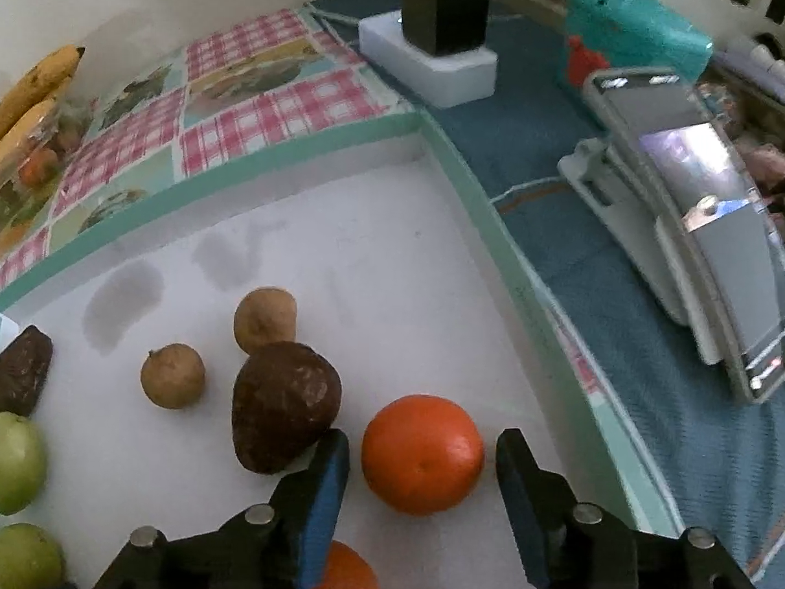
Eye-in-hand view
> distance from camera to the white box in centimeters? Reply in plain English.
From the lens, the white box is about 20.0 cm away.
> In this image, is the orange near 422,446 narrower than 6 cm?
yes
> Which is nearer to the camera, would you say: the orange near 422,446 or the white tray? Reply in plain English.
Between the white tray and the orange near 422,446, the nearer to the camera turns out to be the orange.
